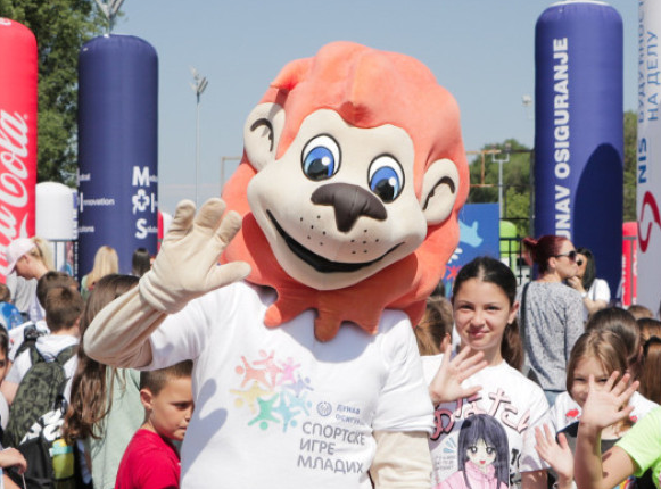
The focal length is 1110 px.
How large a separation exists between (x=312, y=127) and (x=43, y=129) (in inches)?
1184

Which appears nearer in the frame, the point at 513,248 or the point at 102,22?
the point at 513,248

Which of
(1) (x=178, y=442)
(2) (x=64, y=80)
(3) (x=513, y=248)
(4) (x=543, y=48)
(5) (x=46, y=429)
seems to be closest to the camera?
(1) (x=178, y=442)

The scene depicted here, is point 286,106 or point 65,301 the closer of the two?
point 286,106

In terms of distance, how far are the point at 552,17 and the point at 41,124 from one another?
21.0m

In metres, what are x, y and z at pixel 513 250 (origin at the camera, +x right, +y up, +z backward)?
(3.98, -0.14, -24.05)

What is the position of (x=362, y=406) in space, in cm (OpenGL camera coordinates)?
(8, -39, -265)

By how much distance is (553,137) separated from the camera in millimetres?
13872

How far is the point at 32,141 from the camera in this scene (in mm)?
14330

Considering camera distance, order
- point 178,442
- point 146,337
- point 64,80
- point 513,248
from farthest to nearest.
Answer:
1. point 64,80
2. point 513,248
3. point 178,442
4. point 146,337

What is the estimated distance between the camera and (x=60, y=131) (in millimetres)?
31964

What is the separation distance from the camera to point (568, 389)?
396 centimetres

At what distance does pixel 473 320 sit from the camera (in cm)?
368

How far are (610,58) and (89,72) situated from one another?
6750 millimetres

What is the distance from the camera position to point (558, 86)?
1394cm

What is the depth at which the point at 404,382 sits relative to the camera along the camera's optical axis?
109 inches

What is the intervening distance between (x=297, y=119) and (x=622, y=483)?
1.91 m

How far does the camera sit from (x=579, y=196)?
1375cm

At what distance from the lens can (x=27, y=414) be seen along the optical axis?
432 centimetres

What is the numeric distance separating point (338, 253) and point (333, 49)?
0.58 m

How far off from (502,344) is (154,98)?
11.2m

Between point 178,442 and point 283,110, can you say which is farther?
point 178,442

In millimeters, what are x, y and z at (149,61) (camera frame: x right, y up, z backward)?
(-2427, 2449, -14861)
